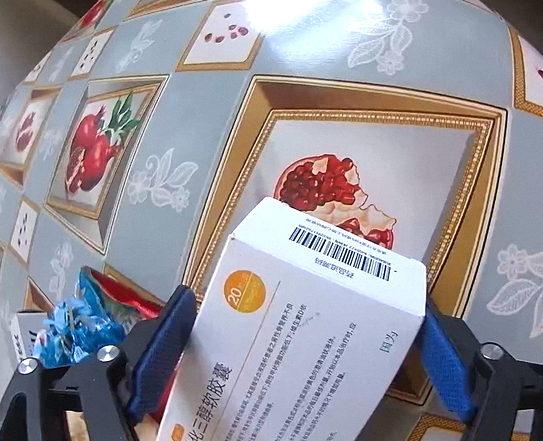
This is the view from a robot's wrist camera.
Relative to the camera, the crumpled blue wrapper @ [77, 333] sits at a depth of 14 cm.
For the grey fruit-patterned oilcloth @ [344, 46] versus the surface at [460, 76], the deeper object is the grey fruit-patterned oilcloth @ [344, 46].
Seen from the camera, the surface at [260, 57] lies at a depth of 17 cm.
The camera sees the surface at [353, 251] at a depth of 11 cm.
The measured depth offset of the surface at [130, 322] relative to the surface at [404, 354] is 7 cm.
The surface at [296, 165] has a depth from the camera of 15 cm.
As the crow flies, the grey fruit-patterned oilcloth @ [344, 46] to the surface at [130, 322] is 19 cm.
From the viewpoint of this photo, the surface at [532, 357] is 9 cm away.
